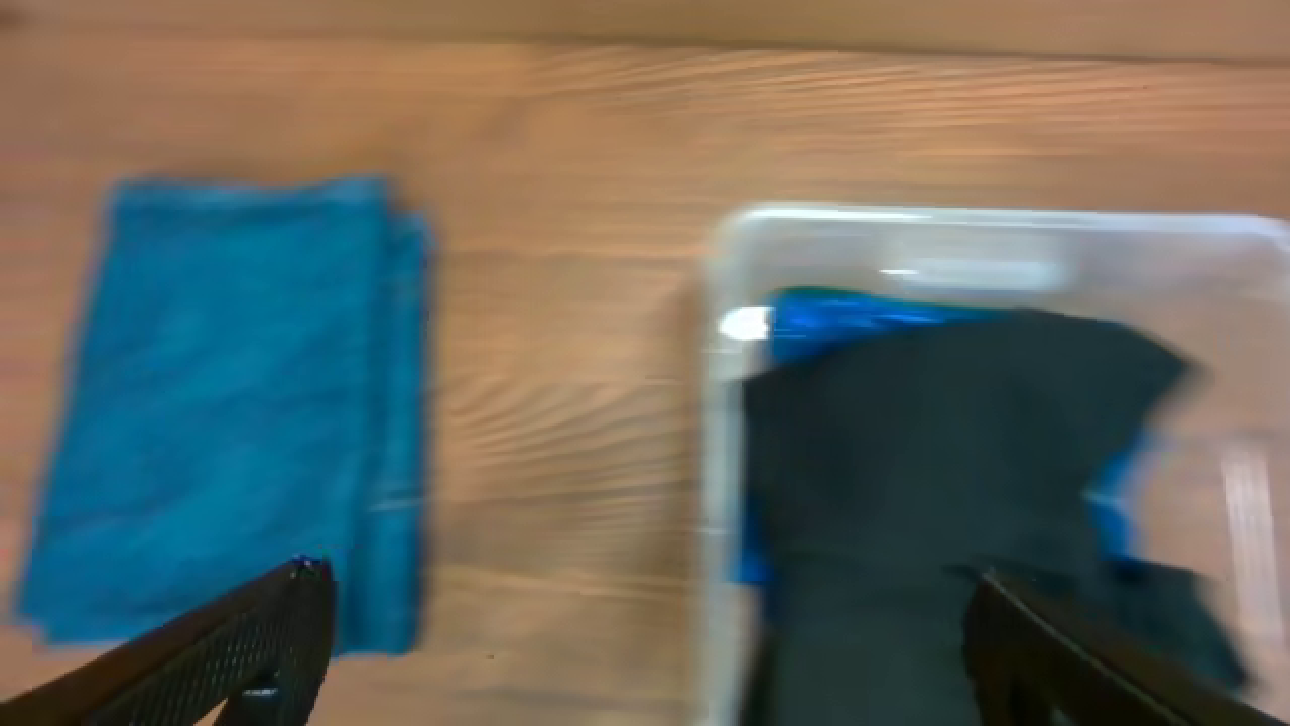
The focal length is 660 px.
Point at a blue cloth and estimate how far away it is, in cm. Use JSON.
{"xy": [234, 464], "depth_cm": 38.5}
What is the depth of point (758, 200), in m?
0.459
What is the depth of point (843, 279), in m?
0.372
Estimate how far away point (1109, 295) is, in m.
0.368
